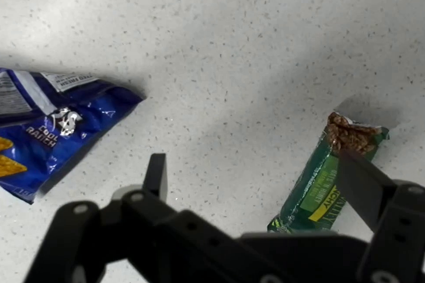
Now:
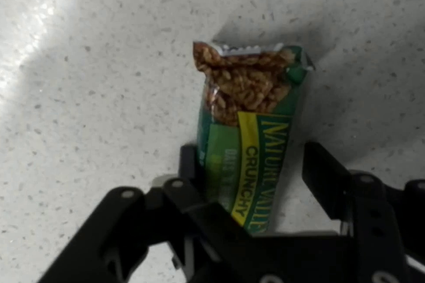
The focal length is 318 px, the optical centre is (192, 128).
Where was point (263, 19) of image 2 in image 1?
[363, 104]
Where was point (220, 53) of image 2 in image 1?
[349, 123]
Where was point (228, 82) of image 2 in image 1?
[345, 136]
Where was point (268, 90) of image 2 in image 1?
[364, 145]
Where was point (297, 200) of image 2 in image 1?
[350, 206]
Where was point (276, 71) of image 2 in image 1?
[369, 136]
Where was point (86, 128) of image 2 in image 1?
[247, 141]
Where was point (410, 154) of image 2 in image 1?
hidden
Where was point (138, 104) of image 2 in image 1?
[281, 134]
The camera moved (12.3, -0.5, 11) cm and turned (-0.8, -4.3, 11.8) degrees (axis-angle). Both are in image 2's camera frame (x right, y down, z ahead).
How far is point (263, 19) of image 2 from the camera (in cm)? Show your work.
In image 1: (363, 104)
Lens distortion: small
Corrected for the turn = (363, 104) rotated by (0.8, 4.3, -11.8) degrees = (386, 60)
Shift in x = 386 - 263 = 123 px
Pixels from centre = 386 - 192 = 194 px
Depth = (focal length * move right - pixels from centre * move ahead) / shift = (318 * 12.3 - 194 * 11) / 123 = (3911.4 - 2134) / 123 = 1777.4 / 123 = 14.5 cm
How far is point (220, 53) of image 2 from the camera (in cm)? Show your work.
In image 1: (349, 123)
Lens distortion: small
Corrected for the turn = (349, 123) rotated by (0.8, 4.3, -11.8) degrees = (375, 82)
Shift in x = 375 - 220 = 155 px
Pixels from centre = 375 - 192 = 183 px
Depth = (focal length * move right - pixels from centre * move ahead) / shift = (318 * 12.3 - 183 * 11) / 155 = (3911.4 - 2013) / 155 = 1898.4 / 155 = 12.2 cm
